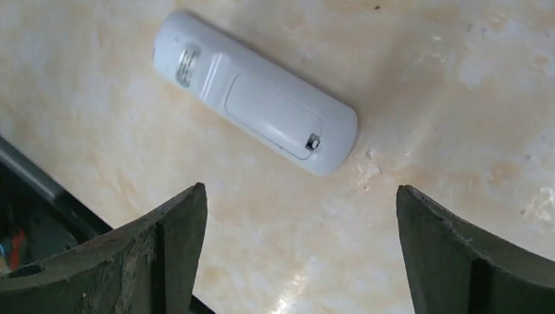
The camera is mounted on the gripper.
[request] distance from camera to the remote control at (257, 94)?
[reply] 23.2 centimeters or so.
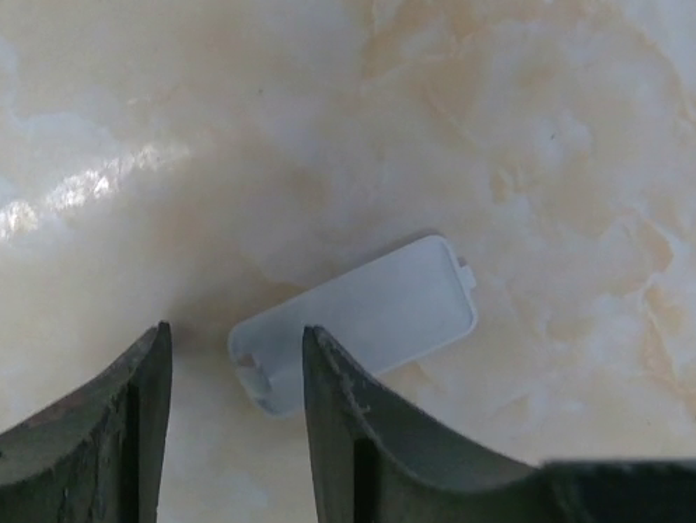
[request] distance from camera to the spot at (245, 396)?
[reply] 15.5 centimeters or so.
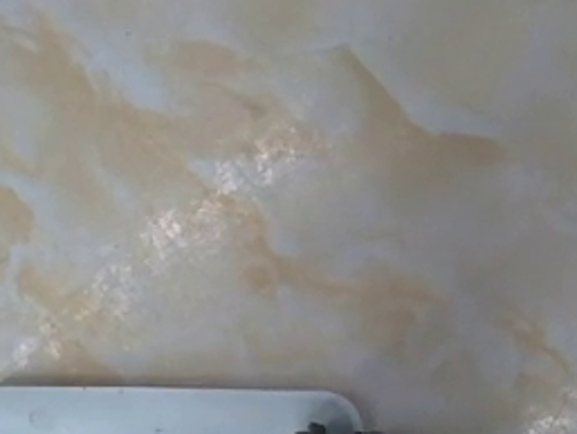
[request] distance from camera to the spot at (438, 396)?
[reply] 14.8 centimeters or so.
